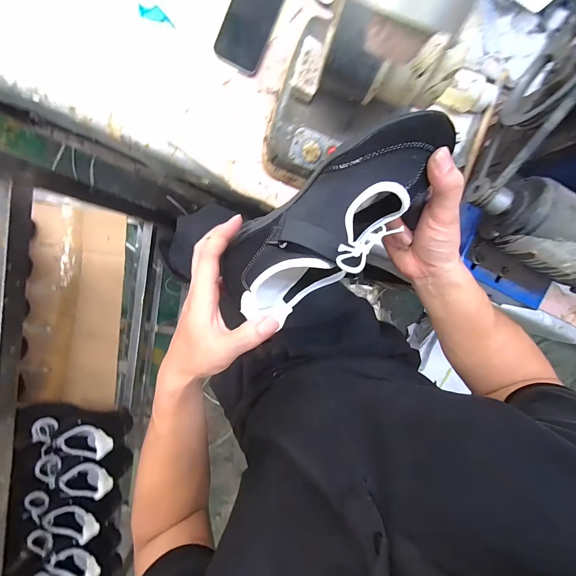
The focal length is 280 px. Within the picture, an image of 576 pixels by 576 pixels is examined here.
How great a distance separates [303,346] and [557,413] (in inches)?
12.56

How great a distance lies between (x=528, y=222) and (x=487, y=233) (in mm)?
58

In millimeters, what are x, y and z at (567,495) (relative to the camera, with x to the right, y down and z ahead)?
(178, 132, 175)

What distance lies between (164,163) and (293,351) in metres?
0.389

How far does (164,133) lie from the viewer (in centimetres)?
43.7

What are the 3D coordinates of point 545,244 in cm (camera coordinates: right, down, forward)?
(29.3, -5.0, 31.5)

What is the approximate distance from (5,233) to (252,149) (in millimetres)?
331

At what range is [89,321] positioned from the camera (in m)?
0.685

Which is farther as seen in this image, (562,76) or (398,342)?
(398,342)

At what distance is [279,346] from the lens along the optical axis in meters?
0.489

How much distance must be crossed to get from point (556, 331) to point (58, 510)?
3.707 feet

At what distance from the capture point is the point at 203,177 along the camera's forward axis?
462 mm

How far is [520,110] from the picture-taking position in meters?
0.333

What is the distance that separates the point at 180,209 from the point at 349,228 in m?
1.046

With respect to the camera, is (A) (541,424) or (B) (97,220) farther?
(B) (97,220)

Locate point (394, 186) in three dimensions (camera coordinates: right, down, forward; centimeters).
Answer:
(8.8, -8.4, 22.8)

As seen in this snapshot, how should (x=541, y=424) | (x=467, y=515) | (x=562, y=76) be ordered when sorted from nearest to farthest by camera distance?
(x=467, y=515)
(x=541, y=424)
(x=562, y=76)

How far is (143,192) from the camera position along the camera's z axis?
3.518ft

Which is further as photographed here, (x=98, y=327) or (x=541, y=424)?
(x=98, y=327)

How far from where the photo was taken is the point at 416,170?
0.751 ft

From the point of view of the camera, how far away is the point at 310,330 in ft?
1.583

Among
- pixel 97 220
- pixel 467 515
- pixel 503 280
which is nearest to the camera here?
pixel 467 515

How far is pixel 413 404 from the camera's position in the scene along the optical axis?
284mm
